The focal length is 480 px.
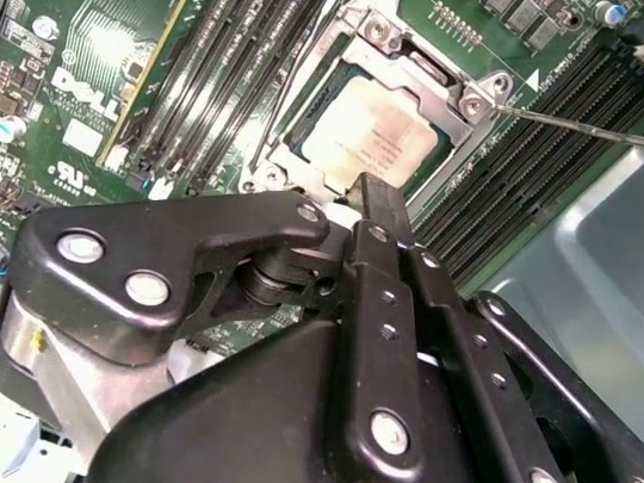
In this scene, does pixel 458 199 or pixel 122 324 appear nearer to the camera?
pixel 122 324

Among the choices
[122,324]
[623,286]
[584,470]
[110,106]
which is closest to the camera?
[122,324]

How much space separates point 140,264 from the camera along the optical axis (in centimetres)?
7.3

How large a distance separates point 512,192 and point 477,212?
0.02m

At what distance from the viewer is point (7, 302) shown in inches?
2.86

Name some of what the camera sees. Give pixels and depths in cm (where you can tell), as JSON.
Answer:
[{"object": "thin metal lever", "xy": [576, 124]}, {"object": "cpu", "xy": [369, 131], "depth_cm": 18.2}]

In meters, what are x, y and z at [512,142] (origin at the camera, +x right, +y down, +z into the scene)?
(0.077, -0.040, 0.189)

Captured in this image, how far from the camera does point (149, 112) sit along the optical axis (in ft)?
0.60

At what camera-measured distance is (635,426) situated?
13.7cm

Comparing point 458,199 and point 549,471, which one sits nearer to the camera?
point 549,471

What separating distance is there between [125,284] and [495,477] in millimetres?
60

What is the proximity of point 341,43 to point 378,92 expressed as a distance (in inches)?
0.87

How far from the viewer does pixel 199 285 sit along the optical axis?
9.6cm

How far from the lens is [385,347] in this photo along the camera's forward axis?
0.254 feet

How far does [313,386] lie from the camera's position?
0.241ft

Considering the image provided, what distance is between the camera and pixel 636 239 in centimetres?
17.4

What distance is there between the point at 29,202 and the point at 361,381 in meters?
0.19

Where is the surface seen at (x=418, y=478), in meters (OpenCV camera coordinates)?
(0.013, 0.033, 0.066)
